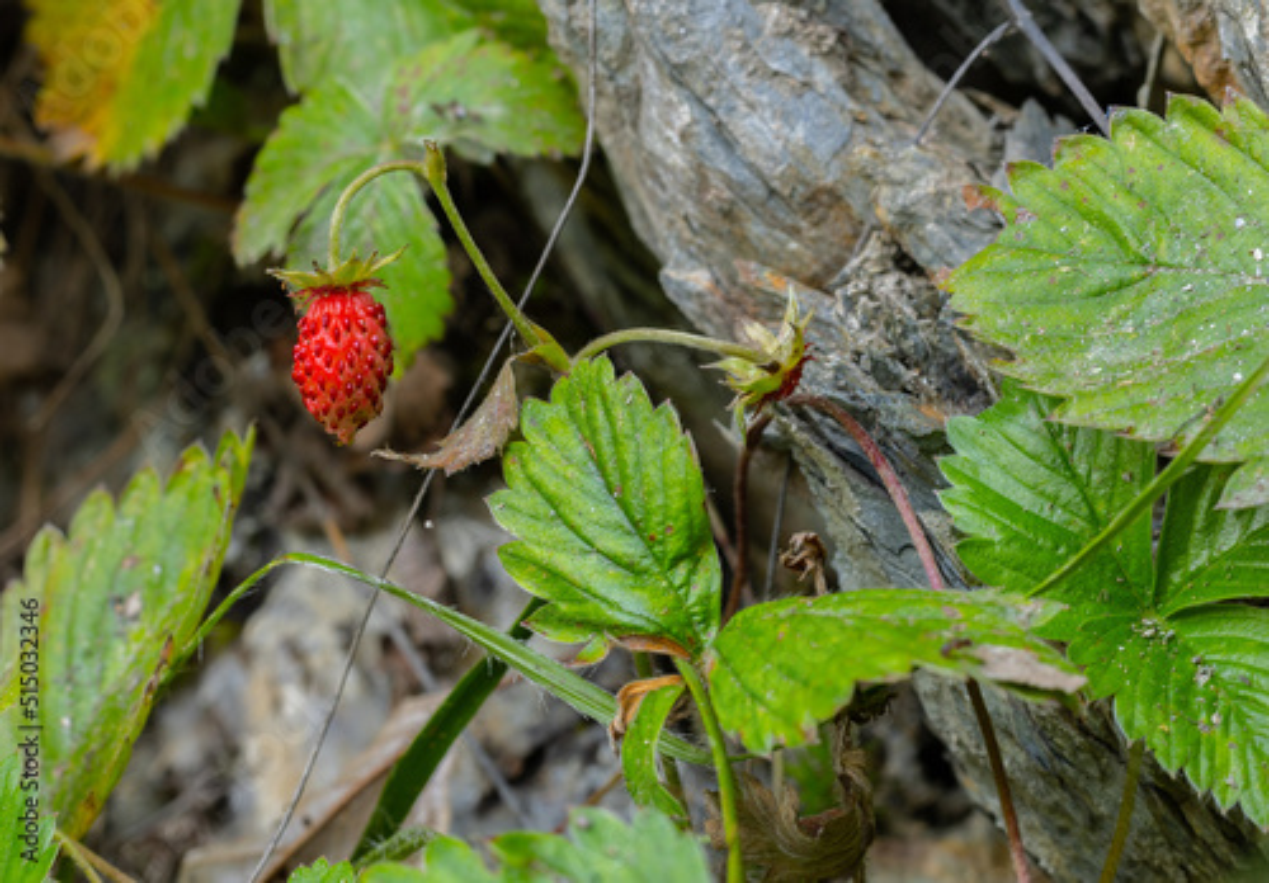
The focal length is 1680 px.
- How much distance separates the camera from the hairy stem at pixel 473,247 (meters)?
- 0.143 meters.
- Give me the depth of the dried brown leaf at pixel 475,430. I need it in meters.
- 0.142 meters.
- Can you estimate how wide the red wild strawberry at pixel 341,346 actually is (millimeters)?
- 8 millimeters.
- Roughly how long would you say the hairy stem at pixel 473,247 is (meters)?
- 0.022 meters.
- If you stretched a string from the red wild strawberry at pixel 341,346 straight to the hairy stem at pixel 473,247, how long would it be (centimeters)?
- 1.4 centimeters.
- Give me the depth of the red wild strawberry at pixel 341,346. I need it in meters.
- 0.141 meters.
